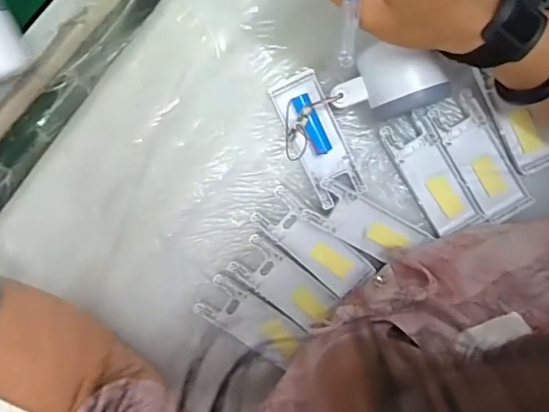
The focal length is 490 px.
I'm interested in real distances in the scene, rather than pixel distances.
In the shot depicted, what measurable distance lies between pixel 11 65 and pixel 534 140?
16.55 inches

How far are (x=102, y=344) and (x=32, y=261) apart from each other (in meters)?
0.10

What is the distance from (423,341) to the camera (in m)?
0.29

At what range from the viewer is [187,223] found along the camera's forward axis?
0.41 m

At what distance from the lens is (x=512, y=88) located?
339mm

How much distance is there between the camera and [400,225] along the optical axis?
1.295 feet

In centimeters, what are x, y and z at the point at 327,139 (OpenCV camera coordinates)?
(4.2, -5.2, 38.2)

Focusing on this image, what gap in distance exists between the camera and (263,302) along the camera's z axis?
41.8 centimetres

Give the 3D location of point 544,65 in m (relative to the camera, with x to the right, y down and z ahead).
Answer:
(0.177, -0.092, 0.318)

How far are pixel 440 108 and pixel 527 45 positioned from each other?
9.6cm

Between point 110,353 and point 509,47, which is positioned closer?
point 509,47

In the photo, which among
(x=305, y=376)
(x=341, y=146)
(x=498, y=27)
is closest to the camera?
(x=498, y=27)

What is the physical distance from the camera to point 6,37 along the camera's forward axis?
37.4 centimetres

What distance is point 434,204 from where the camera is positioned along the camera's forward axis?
1.303ft

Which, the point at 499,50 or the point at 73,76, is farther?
the point at 73,76

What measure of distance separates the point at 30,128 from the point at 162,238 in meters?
0.14

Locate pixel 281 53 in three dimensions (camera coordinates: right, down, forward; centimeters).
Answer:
(0.5, -12.1, 38.5)

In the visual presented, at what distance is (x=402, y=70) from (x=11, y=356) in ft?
1.12

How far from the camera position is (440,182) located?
39.7 cm

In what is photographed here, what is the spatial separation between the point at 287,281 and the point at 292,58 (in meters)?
0.18

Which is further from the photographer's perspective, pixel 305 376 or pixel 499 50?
pixel 305 376

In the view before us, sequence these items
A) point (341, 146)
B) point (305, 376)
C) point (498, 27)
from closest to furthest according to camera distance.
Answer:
point (498, 27), point (305, 376), point (341, 146)

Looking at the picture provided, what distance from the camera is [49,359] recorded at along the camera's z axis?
0.36m
